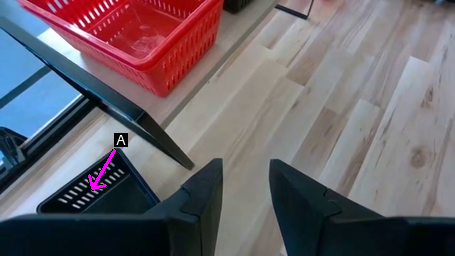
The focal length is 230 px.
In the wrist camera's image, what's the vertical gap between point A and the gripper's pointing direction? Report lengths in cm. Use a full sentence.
For the arm to point straight at point A, its up/down shift in the gripper's own frame is 12.3 cm down.
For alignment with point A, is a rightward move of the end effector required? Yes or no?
no
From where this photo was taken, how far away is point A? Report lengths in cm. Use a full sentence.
Judging by eye, point A is 30.5 cm from the camera.
